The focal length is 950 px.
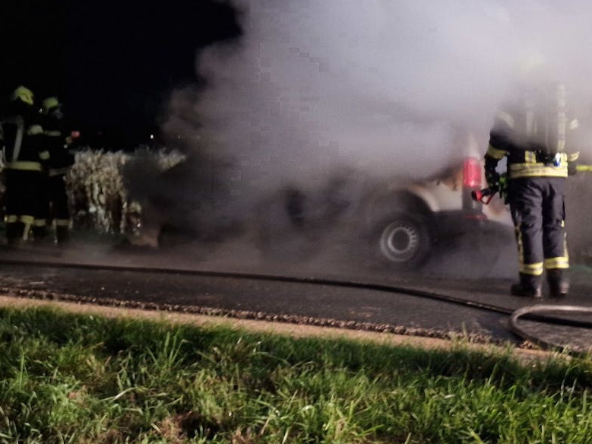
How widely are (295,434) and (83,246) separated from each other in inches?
335

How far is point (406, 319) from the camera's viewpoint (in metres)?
5.76

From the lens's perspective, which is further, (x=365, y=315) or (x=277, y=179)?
(x=277, y=179)

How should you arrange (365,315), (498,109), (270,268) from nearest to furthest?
(365,315) < (498,109) < (270,268)

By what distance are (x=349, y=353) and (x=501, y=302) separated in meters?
2.82

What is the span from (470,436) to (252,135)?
6.95m

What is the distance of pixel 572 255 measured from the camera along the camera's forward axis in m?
9.52

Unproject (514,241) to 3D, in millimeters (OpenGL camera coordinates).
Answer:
(1994, -178, -8494)

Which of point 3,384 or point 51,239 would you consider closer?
point 3,384

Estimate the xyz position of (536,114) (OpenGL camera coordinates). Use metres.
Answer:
(1.75, 0.79, -6.77)

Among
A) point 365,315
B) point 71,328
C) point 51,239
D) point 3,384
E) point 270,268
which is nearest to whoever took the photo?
point 3,384

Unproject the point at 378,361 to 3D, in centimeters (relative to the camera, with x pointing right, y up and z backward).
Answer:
(35, -58, -393)

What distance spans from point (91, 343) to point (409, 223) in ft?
16.4

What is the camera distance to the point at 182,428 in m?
3.18

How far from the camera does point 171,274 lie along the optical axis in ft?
26.6

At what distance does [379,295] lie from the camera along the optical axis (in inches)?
269

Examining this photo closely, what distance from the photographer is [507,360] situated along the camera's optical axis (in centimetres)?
373

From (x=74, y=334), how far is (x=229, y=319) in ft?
3.79

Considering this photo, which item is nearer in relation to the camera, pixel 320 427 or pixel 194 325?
pixel 320 427

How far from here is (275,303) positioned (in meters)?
6.39

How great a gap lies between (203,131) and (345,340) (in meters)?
5.84

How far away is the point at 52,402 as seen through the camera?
10.9ft

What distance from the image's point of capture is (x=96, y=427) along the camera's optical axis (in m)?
3.09
